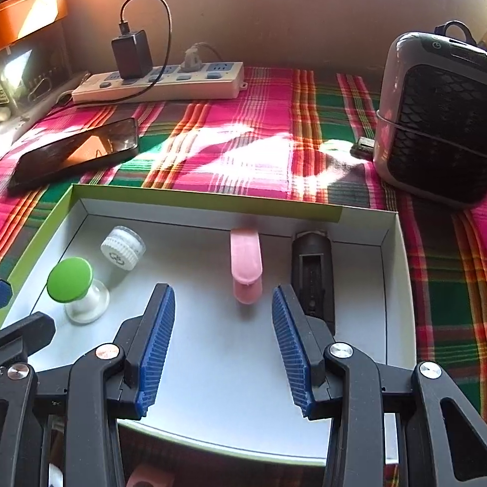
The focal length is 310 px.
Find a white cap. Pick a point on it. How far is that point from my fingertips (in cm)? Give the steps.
Where the fingertips would meet: pixel (223, 300), depth ≈ 12.9 cm
White cap: pixel (124, 248), depth ≈ 19.1 cm
Ahead = object depth - fingertip depth = 19.1 - 12.9 = 6.2 cm
Right of the fingertips ≈ -6.3 cm
Down from the fingertips ≈ -1.5 cm
Total distance = √(ahead² + right² + down²) = √(6.2² + (-6.3)² + (-1.5)²) = 9.0 cm
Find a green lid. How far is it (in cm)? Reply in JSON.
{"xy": [71, 275], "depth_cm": 17.1}
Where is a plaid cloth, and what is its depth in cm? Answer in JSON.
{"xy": [479, 295], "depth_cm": 15.8}
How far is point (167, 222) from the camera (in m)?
0.230
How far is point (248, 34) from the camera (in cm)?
44.2
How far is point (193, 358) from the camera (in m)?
0.162
